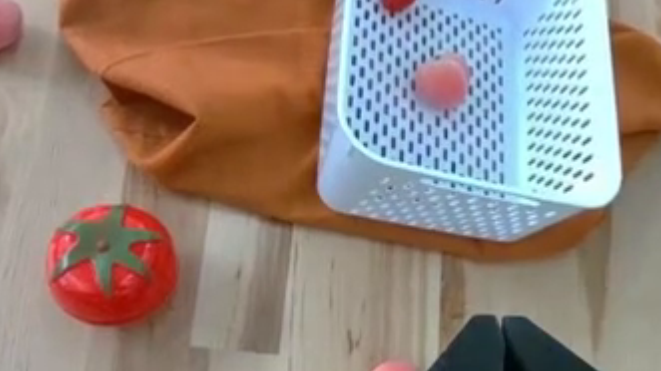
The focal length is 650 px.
How far away from the viewer does the spot at column 388, row 22 sit?
1. 42 centimeters
2. 30 centimeters

1.

Now find how far the spot at column 580, row 2 is from the spot at column 212, row 276.
1. 16 centimeters
2. 26 centimeters
3. 45 centimeters

2.

How far does the spot at column 404, row 230 sit from the spot at column 76, row 68?
1. 12 centimeters
2. 19 centimeters

2.

